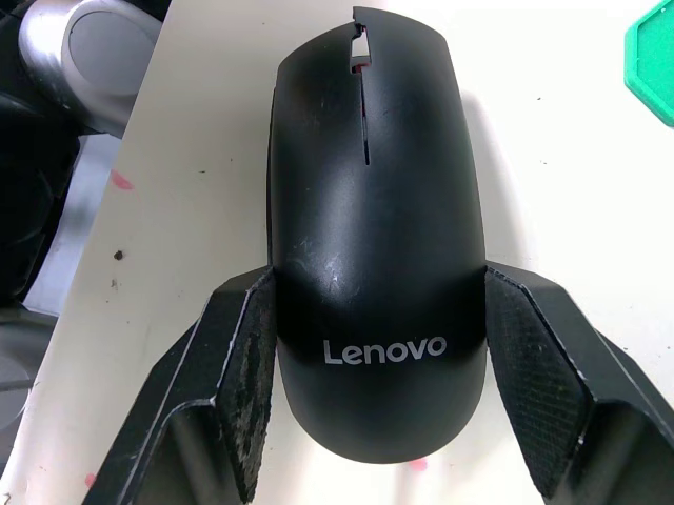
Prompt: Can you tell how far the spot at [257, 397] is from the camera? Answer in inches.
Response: 2.9in

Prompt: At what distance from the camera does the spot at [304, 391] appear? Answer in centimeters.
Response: 9.1cm

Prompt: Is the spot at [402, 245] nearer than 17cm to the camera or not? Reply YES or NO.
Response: YES

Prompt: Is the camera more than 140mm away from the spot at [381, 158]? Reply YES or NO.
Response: NO

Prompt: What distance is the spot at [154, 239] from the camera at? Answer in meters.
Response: 0.136m

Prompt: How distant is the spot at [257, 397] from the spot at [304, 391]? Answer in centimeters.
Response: 2.0cm

